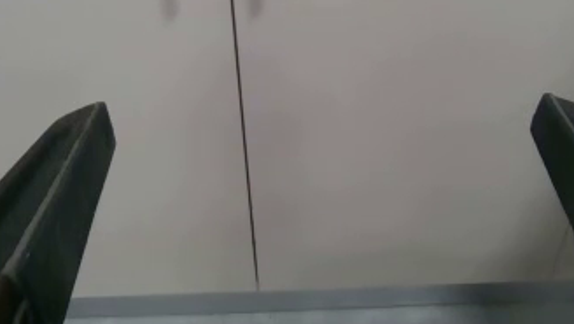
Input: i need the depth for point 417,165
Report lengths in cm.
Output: roughly 68 cm
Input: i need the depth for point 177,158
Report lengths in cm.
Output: roughly 67 cm
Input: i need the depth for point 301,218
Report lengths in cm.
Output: roughly 74 cm
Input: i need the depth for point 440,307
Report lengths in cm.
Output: roughly 94 cm
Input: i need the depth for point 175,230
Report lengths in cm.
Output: roughly 75 cm
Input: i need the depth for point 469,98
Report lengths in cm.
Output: roughly 63 cm
